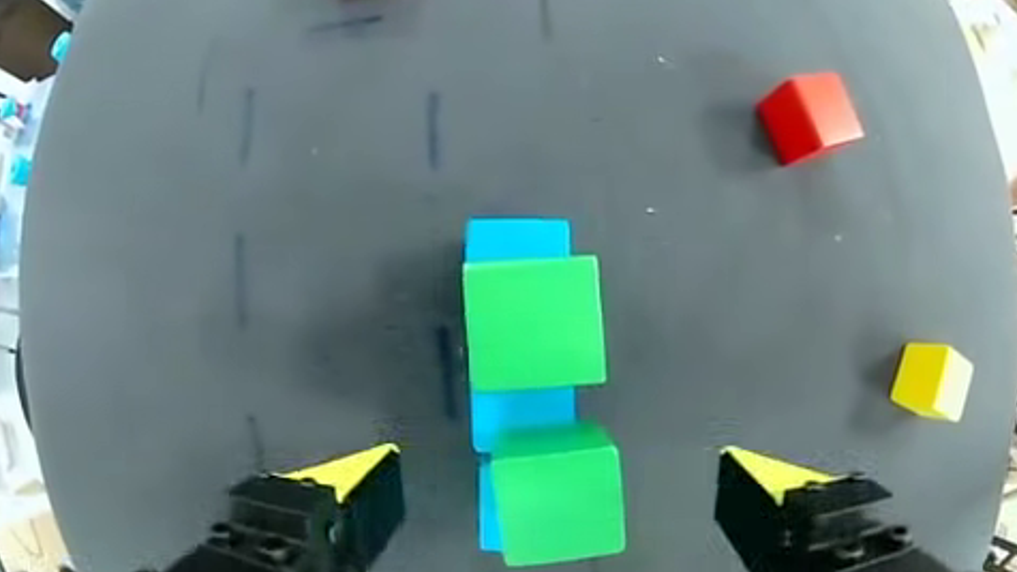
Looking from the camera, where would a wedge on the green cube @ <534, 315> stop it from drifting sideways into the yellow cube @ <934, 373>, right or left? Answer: right
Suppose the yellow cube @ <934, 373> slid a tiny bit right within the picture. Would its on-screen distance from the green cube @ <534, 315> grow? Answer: yes
